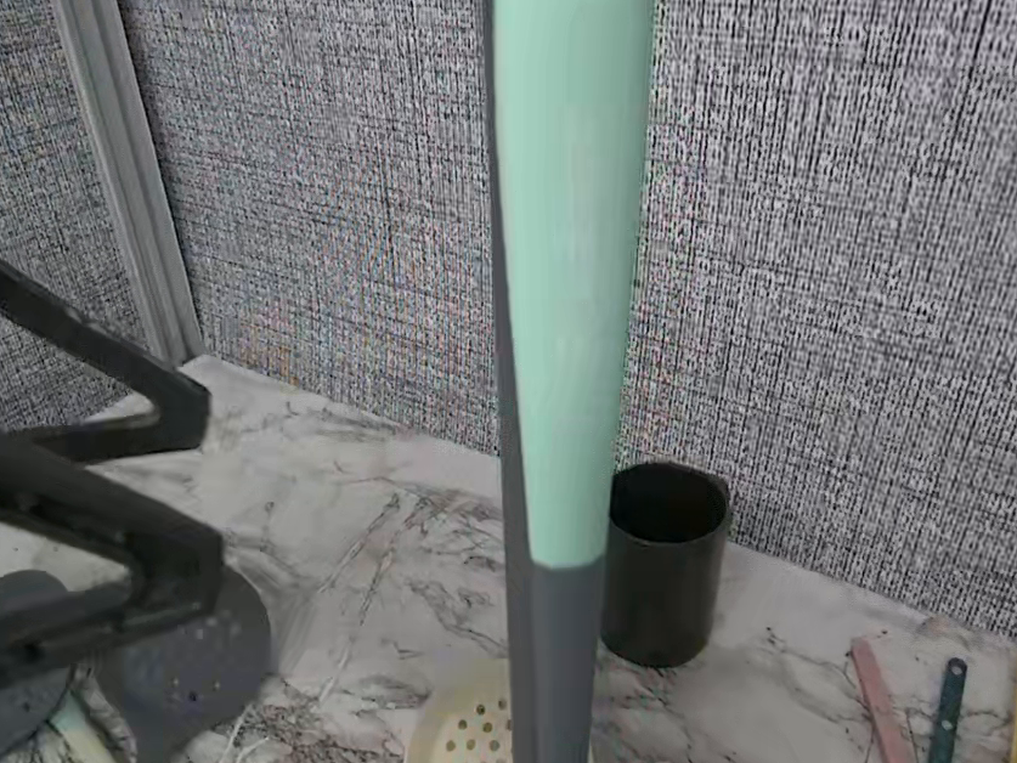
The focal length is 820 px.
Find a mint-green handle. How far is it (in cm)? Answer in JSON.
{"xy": [571, 343], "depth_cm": 13.4}
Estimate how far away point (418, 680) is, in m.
0.536
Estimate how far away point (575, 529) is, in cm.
15.6
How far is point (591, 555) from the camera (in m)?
0.161
